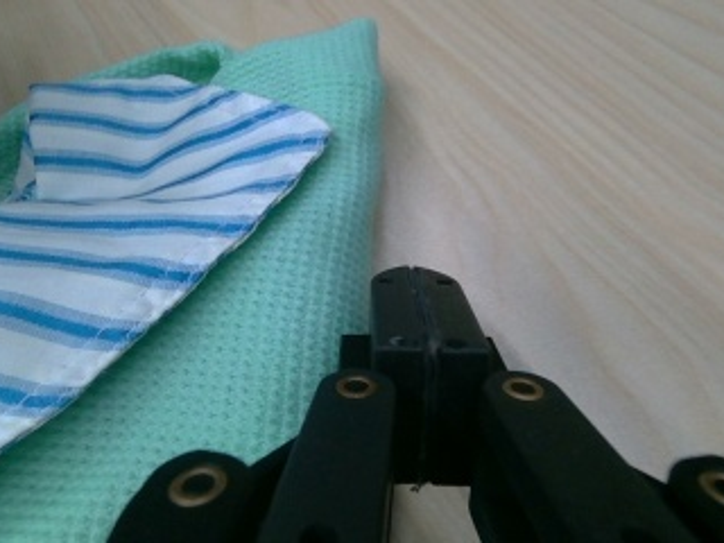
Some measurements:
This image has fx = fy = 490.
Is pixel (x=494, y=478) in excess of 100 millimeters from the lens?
no

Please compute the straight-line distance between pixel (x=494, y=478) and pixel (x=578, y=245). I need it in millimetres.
Straight line: 89 millimeters.

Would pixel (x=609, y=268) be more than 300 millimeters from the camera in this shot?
no

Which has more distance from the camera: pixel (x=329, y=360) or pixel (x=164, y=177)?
That would be pixel (x=164, y=177).

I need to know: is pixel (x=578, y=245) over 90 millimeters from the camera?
yes

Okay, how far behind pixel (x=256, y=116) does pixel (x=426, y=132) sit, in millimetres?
Approximately 50 millimeters.

